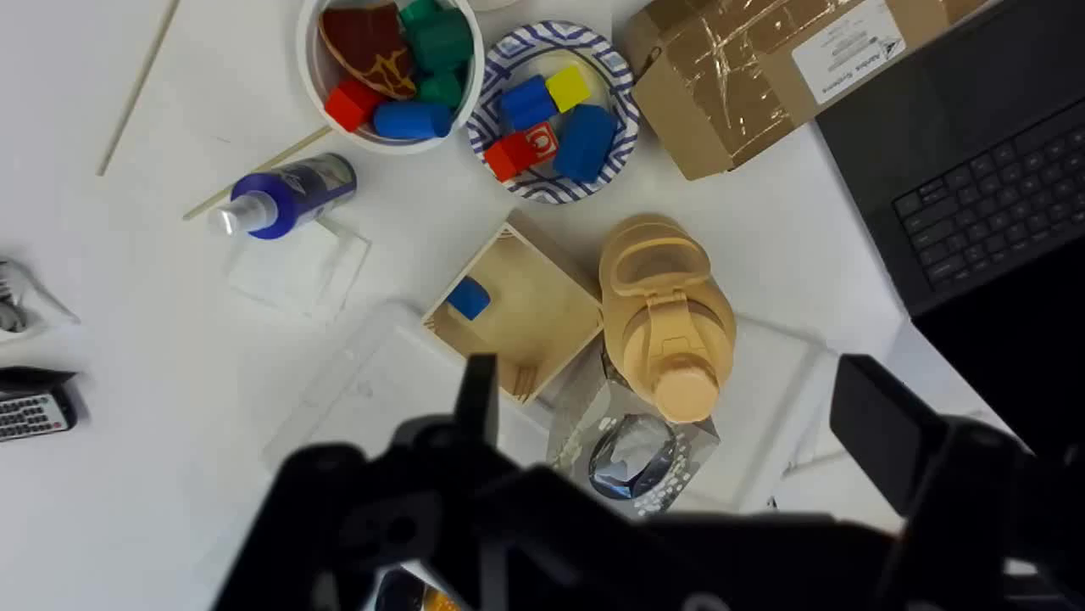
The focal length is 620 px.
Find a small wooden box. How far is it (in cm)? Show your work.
Pixel: (540, 321)
Opposite edges: (467, 264), (574, 357)
Size in the image = sqrt((574 - 467)**2 + (357 - 264)**2) = 142 px
True size ~ 14.1 cm
Depth = focal length * true size / size in the image = 620 * 14.1 / 142 = 61.6 cm
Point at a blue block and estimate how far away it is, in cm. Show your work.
Pixel: (589, 126)
Opposite edges: (573, 179), (598, 106)
Size in the image = sqrt((598 - 573)**2 + (179 - 106)**2) = 77 px
True size ~ 6.6 cm
Depth = focal length * true size / size in the image = 620 * 6.6 / 77 = 53.1 cm
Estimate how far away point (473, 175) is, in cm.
59.1
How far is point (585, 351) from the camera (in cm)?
64.5
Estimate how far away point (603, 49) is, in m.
0.520
